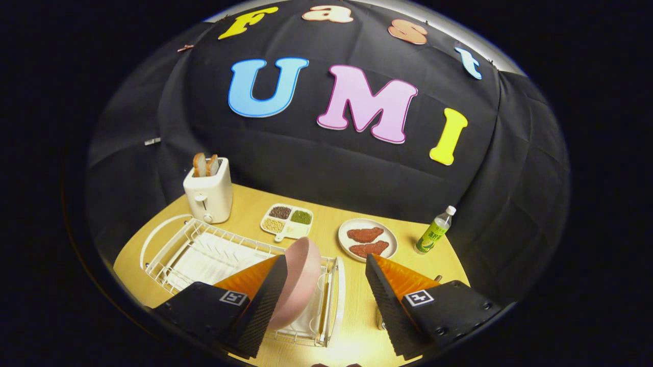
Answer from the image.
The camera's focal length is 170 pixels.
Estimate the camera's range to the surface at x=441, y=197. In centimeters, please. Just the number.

74.1

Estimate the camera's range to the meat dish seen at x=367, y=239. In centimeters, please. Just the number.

48.6

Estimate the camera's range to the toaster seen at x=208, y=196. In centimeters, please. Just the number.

36.7

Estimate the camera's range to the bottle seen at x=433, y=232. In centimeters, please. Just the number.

42.6

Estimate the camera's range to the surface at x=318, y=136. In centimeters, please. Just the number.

58.5

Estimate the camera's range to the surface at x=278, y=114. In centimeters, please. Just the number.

53.5

